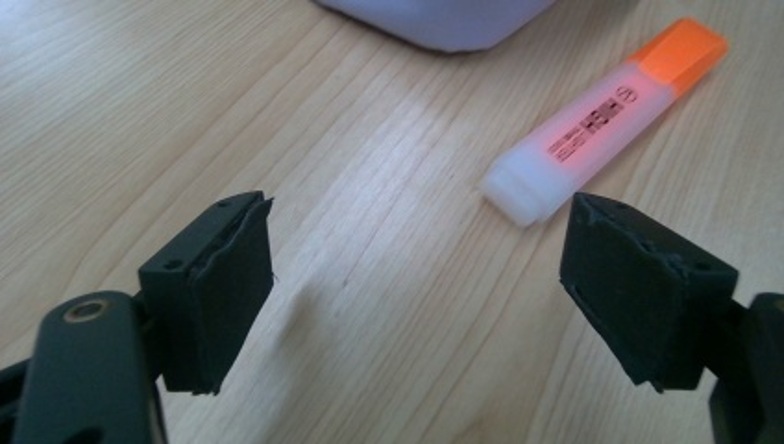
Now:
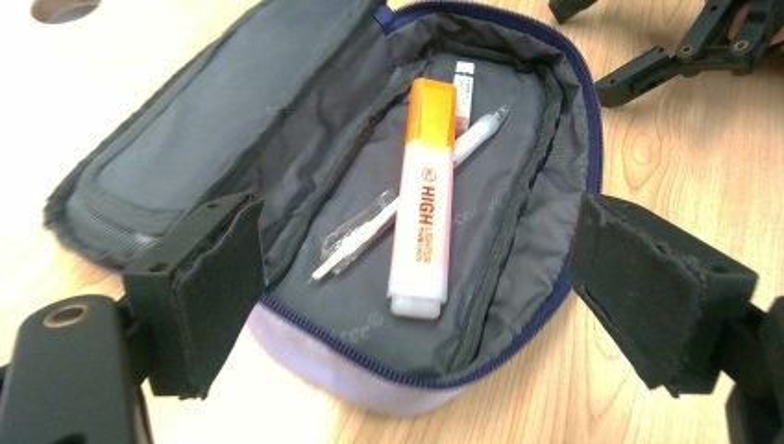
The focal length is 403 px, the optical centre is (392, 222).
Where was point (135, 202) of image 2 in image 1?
out of view
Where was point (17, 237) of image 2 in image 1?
out of view
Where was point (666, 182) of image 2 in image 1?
out of view
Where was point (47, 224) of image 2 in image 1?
out of view
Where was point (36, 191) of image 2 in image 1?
out of view
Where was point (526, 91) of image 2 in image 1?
out of view
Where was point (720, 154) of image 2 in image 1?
out of view
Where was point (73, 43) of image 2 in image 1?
out of view
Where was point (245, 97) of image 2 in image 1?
out of view
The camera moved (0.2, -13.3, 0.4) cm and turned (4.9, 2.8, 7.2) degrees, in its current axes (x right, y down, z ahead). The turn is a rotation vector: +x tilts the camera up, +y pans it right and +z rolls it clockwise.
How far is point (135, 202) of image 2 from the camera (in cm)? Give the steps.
In image 1: out of view, so can't triangulate
Depth by eye ≈ 18.3 cm
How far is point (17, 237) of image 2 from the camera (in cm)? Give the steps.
In image 1: out of view, so can't triangulate
Depth by eye ≈ 20.3 cm
